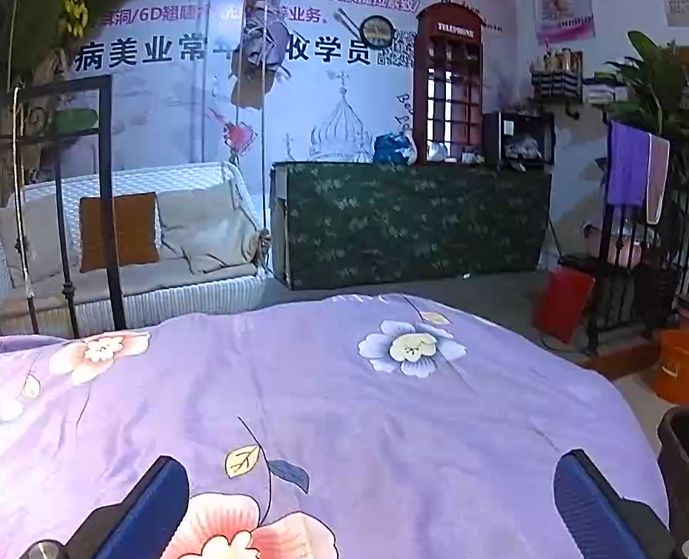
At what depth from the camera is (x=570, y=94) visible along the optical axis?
2.721 metres

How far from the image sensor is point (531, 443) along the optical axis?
389 mm

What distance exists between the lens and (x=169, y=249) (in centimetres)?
197.3

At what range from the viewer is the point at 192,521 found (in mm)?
301

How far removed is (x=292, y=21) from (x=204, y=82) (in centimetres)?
70.7

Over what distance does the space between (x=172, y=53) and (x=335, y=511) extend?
9.684 feet

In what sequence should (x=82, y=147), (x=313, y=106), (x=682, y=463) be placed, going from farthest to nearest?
(x=313, y=106)
(x=82, y=147)
(x=682, y=463)

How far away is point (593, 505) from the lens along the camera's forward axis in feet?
0.264

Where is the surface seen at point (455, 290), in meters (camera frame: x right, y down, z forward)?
(0.659, 0.060, 2.644)

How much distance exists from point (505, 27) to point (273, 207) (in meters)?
2.412

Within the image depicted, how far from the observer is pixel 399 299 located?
0.763m

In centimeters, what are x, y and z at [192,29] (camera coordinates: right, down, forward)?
(-99.2, -163.1, 251.3)

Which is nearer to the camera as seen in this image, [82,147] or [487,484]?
[487,484]

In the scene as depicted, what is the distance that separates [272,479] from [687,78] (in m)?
2.798

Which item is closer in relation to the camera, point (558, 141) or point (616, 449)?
point (616, 449)

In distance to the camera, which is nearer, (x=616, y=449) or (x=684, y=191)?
(x=616, y=449)

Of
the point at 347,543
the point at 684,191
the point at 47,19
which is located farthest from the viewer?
the point at 684,191

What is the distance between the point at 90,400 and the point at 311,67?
282.4 centimetres

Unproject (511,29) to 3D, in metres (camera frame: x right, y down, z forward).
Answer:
(1.330, -2.123, 3.193)

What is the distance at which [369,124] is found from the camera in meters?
3.050

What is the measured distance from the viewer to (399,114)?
310.0cm

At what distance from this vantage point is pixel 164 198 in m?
2.012

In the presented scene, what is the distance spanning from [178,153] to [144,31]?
88.3 cm
